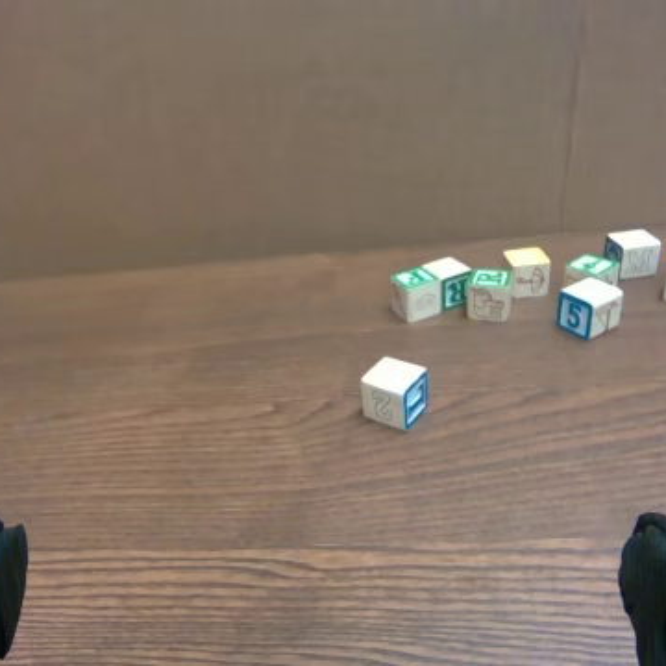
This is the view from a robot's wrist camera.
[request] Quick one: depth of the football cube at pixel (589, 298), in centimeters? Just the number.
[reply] 41
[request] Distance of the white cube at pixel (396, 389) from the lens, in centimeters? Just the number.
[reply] 35
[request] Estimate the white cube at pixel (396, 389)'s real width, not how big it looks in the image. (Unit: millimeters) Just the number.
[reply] 44
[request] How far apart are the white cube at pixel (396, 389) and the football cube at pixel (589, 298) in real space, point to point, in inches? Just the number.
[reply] 6
